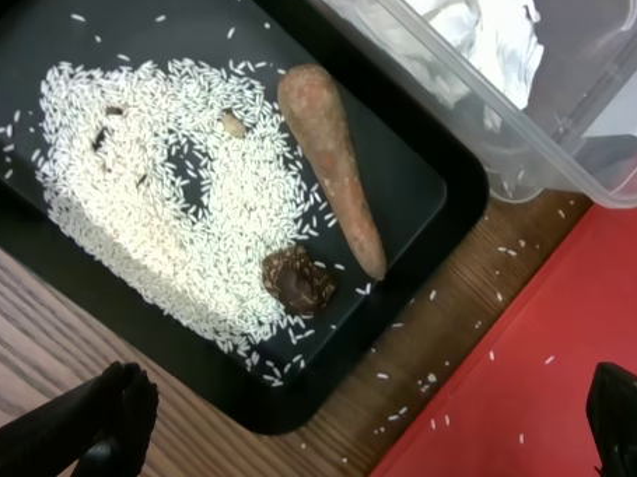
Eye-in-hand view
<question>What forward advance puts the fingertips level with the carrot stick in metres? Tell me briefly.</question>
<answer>Something like 0.162 m.</answer>
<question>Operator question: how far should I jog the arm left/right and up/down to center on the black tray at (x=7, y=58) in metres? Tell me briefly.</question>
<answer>Approximately 0.193 m to the left and 0.048 m up.</answer>
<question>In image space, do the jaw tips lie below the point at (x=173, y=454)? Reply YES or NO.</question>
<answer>NO.</answer>
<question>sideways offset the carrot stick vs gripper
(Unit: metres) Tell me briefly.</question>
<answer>About 0.018 m to the left.</answer>
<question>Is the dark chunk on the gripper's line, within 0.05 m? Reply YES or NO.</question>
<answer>NO.</answer>
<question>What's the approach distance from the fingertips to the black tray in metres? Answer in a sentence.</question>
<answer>It's 0.183 m.</answer>
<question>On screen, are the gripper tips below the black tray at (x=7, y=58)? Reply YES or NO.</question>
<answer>YES.</answer>
